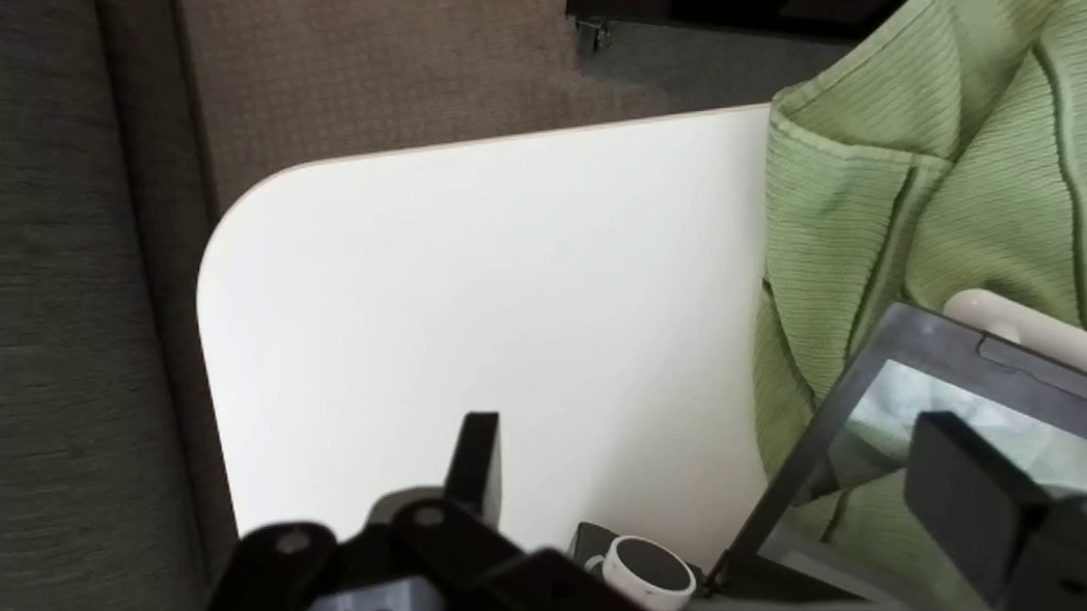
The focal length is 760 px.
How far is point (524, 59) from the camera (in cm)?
109.3
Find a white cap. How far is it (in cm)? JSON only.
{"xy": [644, 570], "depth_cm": 33.7}
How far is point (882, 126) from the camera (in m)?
0.354
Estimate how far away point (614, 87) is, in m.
1.091
